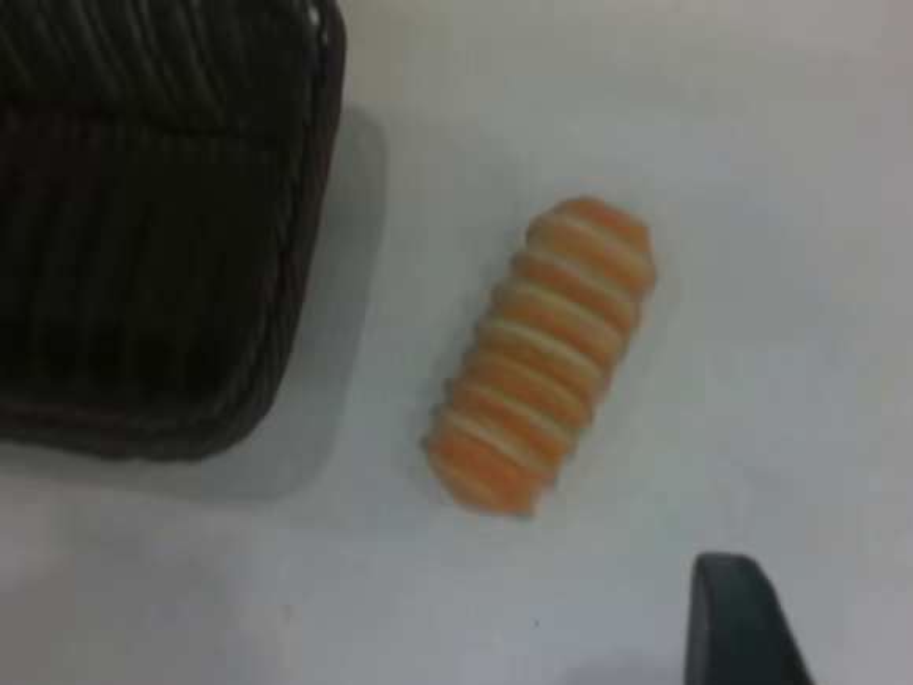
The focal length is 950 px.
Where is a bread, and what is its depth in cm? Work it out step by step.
Pixel: (554, 334)
Edge pixels: (471, 505), (613, 208)
Size in the image = √((613 - 471)² + (505 - 208)²) = 329 px
Physical size ≈ 14.5 cm
Depth = focal length · physical size / size in the image = 950 · 14.5 / 329 = 41.9 cm
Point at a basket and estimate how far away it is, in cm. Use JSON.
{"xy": [169, 125], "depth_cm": 45.9}
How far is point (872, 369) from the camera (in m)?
0.434
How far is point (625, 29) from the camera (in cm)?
48.9
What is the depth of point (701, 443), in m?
0.427
